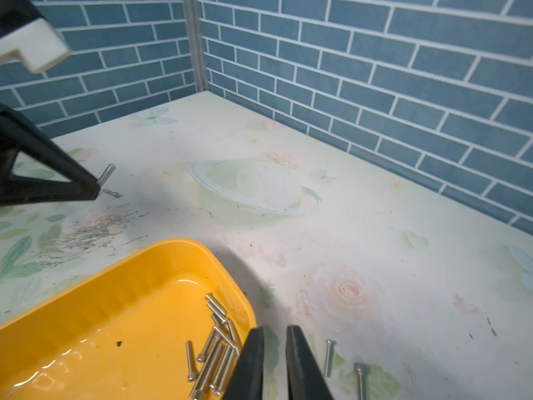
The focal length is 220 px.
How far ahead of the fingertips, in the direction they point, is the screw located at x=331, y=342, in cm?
10 centimeters
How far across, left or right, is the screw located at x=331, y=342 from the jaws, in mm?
right: 70 millimeters
